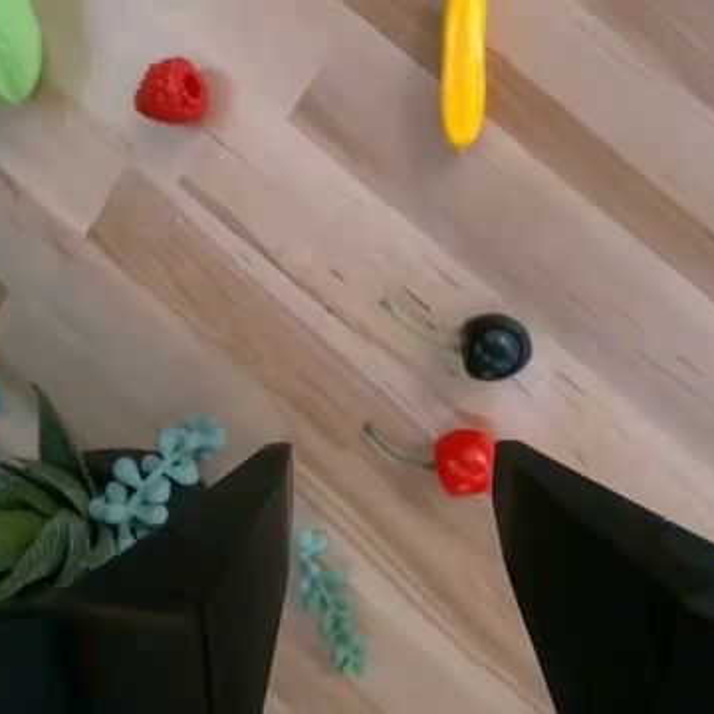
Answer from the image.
Is the dark berry narrower than a width of 0.012m? Answer in JSON. -> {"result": false}
To reach the red cherry, which vertical direction in the picture must the dark berry travel? Answer in JSON. -> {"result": "down"}
